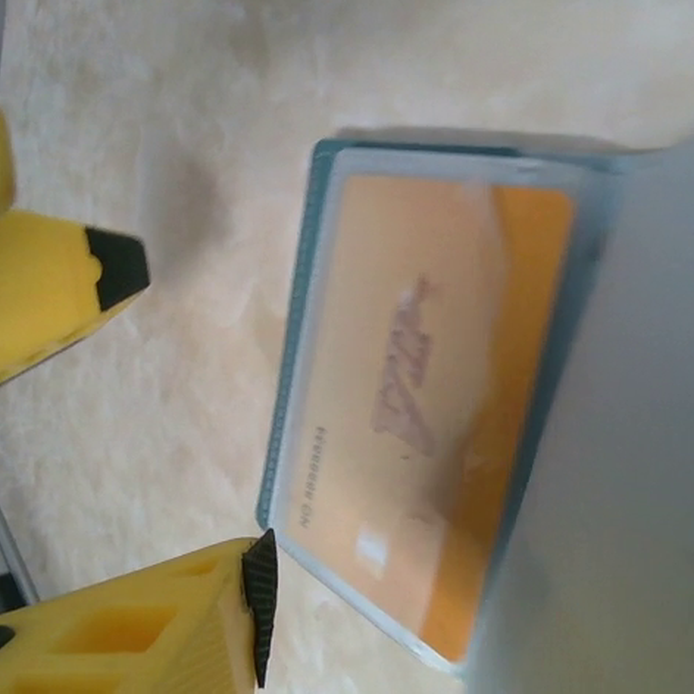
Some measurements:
Projected onto the approach axis, the distance from the fingertips to the top sleeve at 419,400 comes to 1.0 inches.
The planar move that aligns the end effector with the top sleeve at 419,400 is 0.2 inches right and 0.6 inches up.
With respect to the fingers, the leaf at 538,643 is located on the right.
